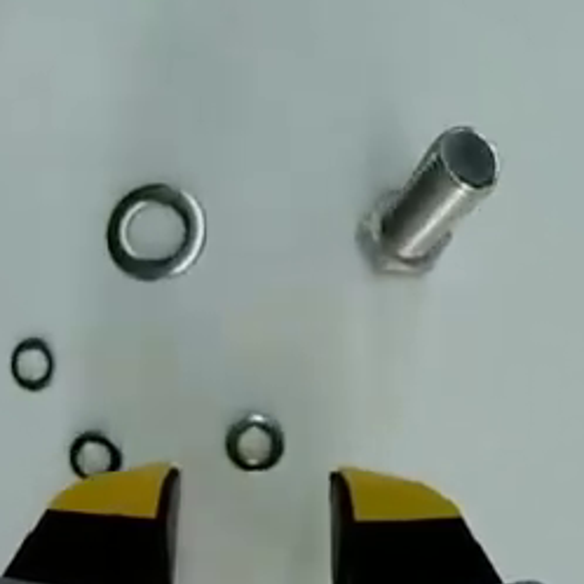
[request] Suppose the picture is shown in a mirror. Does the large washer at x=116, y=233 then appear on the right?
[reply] yes
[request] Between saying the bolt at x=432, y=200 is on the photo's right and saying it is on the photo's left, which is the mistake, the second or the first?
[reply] the second
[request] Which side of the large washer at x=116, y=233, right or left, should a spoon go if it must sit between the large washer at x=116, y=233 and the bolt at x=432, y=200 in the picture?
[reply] right
